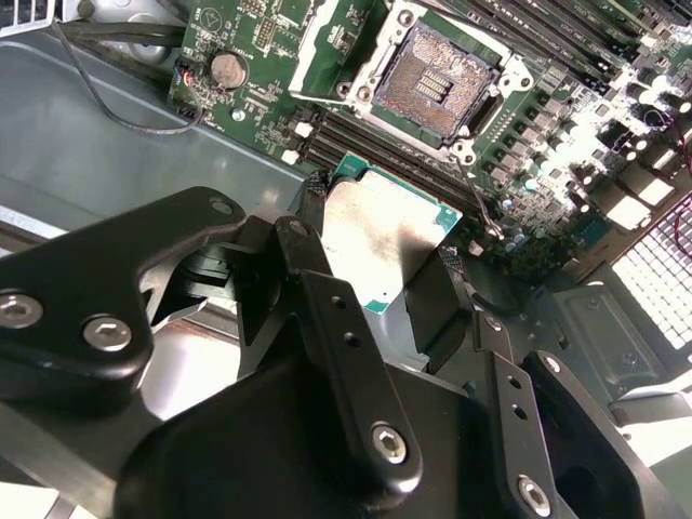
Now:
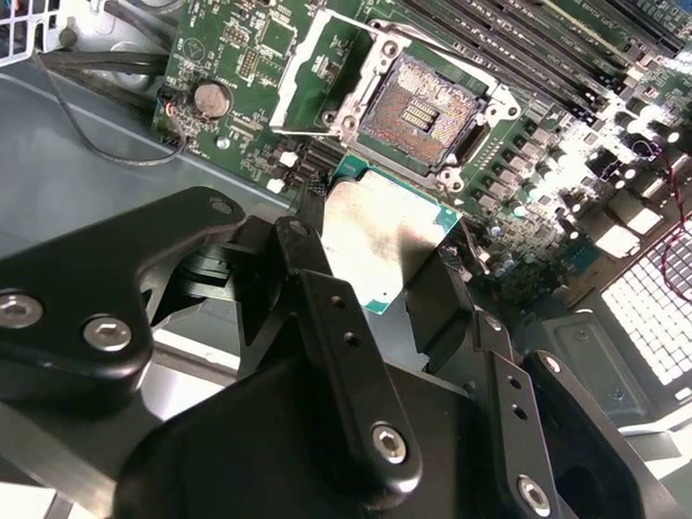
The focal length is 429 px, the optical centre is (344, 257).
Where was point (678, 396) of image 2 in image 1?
[690, 359]
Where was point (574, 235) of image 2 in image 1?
[585, 208]
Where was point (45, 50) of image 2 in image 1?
[64, 20]
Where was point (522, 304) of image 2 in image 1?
[532, 280]
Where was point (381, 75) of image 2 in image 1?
[396, 45]
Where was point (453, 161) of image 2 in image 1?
[466, 133]
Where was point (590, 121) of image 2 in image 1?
[603, 91]
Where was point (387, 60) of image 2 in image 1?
[402, 29]
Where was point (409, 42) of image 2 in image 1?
[424, 11]
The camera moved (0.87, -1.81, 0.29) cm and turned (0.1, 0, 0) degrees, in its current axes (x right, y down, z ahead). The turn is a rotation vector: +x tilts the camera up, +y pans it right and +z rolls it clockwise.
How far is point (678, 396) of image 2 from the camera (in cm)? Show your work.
In image 1: (690, 359)
Lens distortion: small
Without the rotation = (690, 359) rotated by (-0.1, 0, 0) degrees = (690, 360)
Parallax in y = 360 - 396 = -36 px
Pixels from centre = 360 - 257 = 103 px
Depth = (focal length * move down - pixels from centre * move ahead) / parallax = (429 * (-1.81) - 103 * 0.29) / (-36) = (-776.49 - 29.87) / (-36) = -806.36 / (-36) = 22.4 cm
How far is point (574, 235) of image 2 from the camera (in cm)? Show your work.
In image 1: (585, 208)
Lens distortion: small
Without the rotation = (585, 208) rotated by (-0.1, 0, 0) degrees = (585, 209)
Parallax in y = 209 - 235 = -26 px
Pixels from centre = 209 - 257 = -48 px
Depth = (focal length * move down - pixels from centre * move ahead) / parallax = (429 * (-1.81) - (-48) * 0.29) / (-26) = (-776.49 - (-13.92)) / (-26) = -762.57 / (-26) = 29.3 cm
